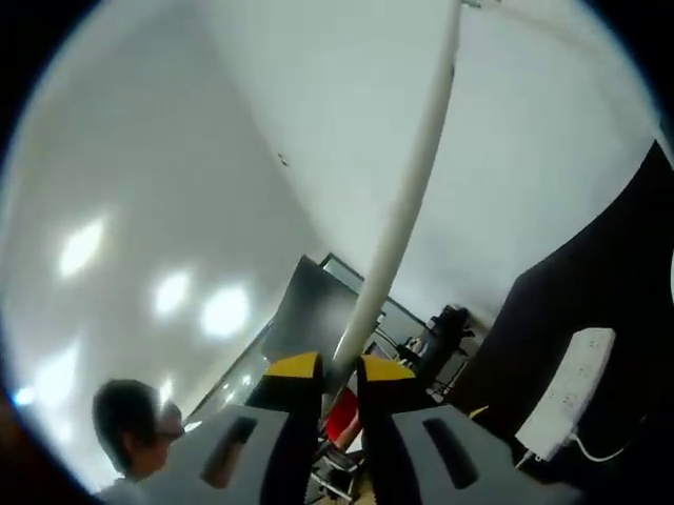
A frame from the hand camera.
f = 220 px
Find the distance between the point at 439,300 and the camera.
62.2 in

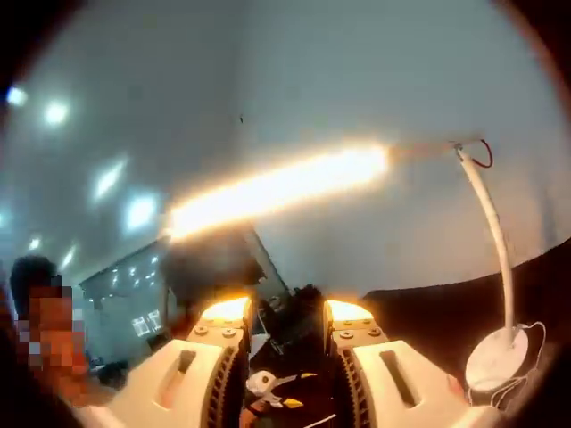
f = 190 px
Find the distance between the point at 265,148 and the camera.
56.1 in

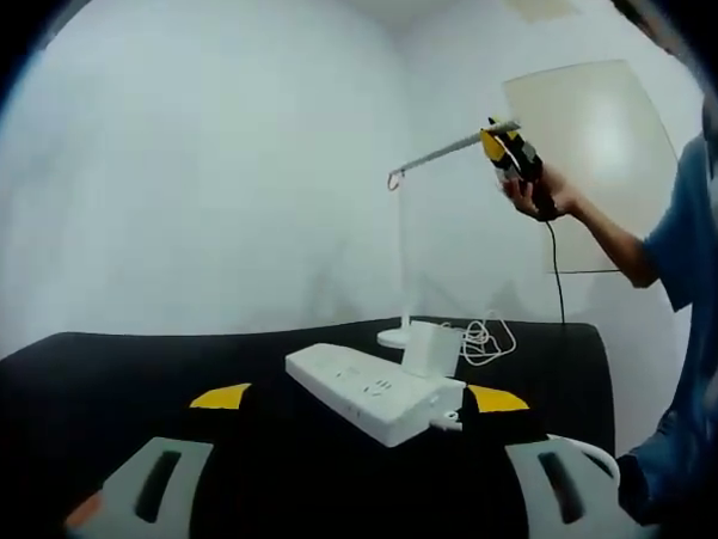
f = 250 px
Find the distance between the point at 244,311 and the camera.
23.1 in

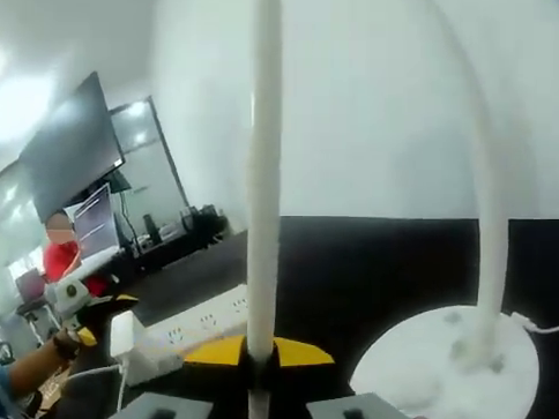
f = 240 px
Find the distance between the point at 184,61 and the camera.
45.0 in

